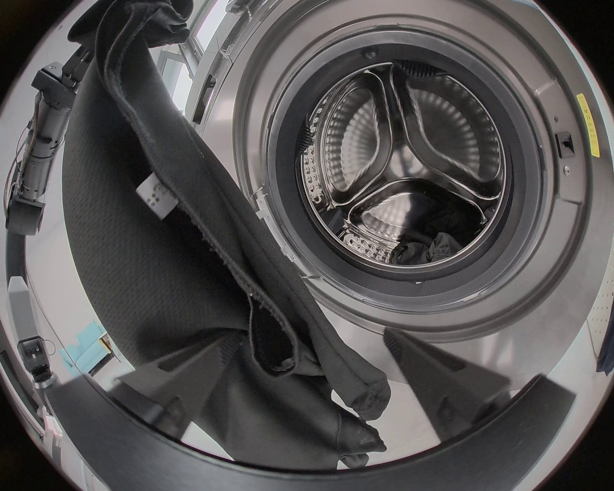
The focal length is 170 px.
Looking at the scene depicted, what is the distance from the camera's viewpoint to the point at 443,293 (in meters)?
0.158

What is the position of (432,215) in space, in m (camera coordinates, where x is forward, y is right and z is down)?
(0.365, 0.325, -0.078)

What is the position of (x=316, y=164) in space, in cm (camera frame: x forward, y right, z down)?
(45.7, 2.9, -23.8)

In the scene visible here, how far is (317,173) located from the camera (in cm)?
47.2

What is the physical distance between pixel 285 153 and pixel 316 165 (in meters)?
0.271

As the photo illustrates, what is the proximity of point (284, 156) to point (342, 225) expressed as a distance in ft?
1.086

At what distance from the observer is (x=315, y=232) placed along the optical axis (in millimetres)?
298

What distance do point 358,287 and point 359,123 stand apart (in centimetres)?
39.7

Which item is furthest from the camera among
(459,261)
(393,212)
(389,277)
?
(393,212)

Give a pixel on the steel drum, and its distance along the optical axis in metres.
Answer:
(410, 147), 0.304 metres

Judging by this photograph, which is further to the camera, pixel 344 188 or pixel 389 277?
pixel 344 188

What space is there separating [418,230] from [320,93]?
1.185 feet

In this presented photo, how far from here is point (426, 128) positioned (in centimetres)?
26.9

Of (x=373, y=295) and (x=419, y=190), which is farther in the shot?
(x=419, y=190)

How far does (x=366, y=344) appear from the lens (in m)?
0.260

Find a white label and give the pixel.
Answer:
(155, 194)

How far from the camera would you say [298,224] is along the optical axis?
0.274m

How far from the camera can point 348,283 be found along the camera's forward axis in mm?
250

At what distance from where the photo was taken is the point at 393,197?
1.331 ft
